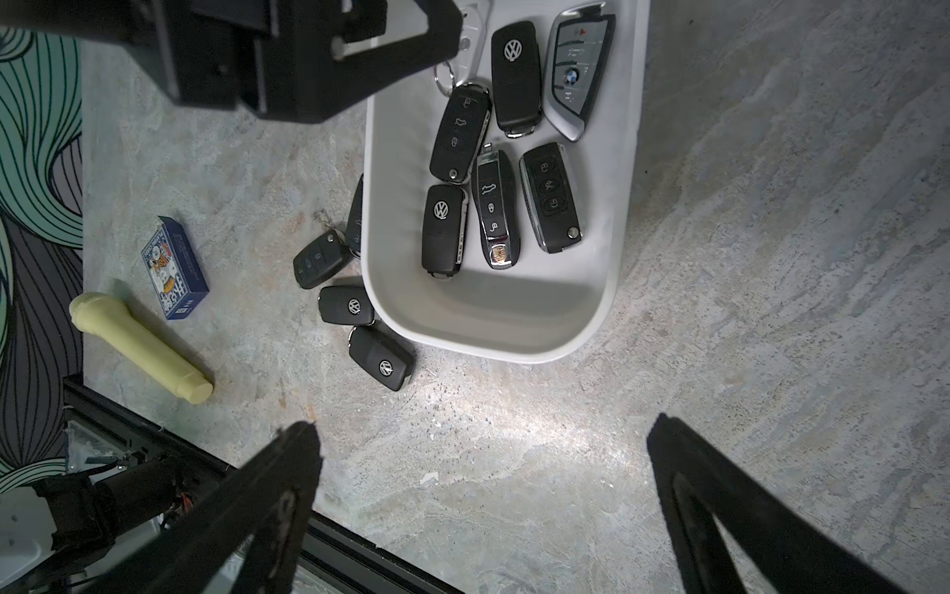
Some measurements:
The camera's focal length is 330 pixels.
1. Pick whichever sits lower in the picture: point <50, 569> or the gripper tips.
point <50, 569>
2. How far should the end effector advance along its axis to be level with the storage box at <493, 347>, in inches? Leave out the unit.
4.2
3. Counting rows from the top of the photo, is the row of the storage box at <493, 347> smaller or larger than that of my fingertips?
smaller
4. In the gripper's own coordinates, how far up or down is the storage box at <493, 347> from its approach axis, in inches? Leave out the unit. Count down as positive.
1.2
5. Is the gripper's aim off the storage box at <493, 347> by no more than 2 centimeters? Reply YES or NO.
NO
